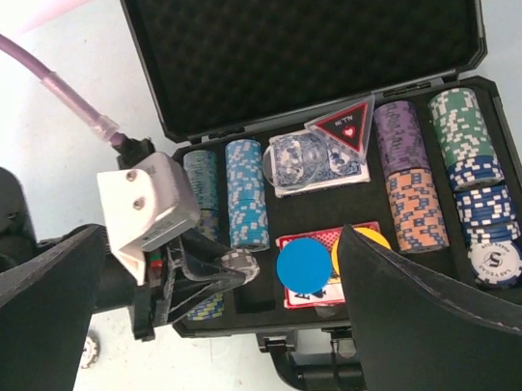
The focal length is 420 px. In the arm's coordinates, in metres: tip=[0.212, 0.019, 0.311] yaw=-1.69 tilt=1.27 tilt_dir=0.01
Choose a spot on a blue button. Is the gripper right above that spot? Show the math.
Blue button: pixel (303, 261)
Spot straight below the gripper: (342, 302)
Error right in the picture ≈ -0.022 m
Error up in the picture ≈ 0.032 m
Picture right, in the arm's axes = (cos(yaw), sin(yaw)) = (cos(-1.69), sin(-1.69)) = (-0.119, -0.993)
Picture up, in the arm's axes = (-sin(yaw), cos(yaw)) = (0.993, -0.119)
Move = error right × picture right + error up × picture up = -0.022 × (-0.119, -0.993) + 0.032 × (0.993, -0.119) = (0.034, 0.018) m
Goal = tip + move = (0.212, 0.019) + (0.034, 0.018) = (0.246, 0.037) m
Length of the move = √(0.034² + 0.018²) = 0.038 m
Lined up (within 0.02 m)? 0.038 ≥ 0.02, so no
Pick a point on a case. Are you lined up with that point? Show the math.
Case: pixel (275, 37)
Spot straight below the gripper: (342, 302)
Error right in the picture ≈ -0.028 m
Error up in the picture ≈ 0.259 m
Picture right, in the arm's axes = (cos(yaw), sin(yaw)) = (cos(-1.69), sin(-1.69)) = (-0.119, -0.993)
Picture up, in the arm's axes = (-sin(yaw), cos(yaw)) = (0.993, -0.119)
Move = error right × picture right + error up × picture up = -0.028 × (-0.119, -0.993) + 0.259 × (0.993, -0.119) = (0.261, -0.003) m
Goal = tip + move = (0.212, 0.019) + (0.261, -0.003) = (0.473, 0.016) m
Length of the move = √(0.261² + (-0.003)²) = 0.261 m
Lined up (within 0.02 m)? 0.261 ≥ 0.02, so no
